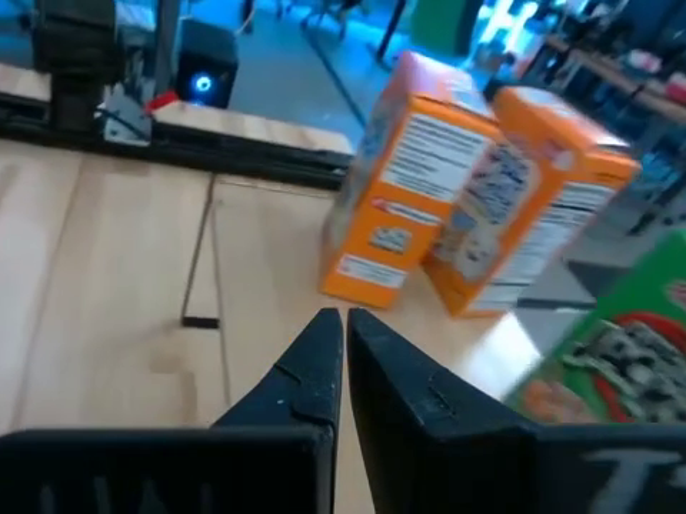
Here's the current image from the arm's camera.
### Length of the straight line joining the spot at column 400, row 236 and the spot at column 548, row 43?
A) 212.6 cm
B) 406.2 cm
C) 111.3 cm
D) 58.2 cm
B

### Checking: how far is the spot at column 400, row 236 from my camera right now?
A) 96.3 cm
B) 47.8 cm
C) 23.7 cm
C

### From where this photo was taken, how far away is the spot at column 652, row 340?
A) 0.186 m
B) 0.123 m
A

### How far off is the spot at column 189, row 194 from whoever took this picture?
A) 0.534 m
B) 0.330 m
A

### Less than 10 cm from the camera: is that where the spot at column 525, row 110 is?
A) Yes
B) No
B

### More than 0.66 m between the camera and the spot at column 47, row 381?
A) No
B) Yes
A

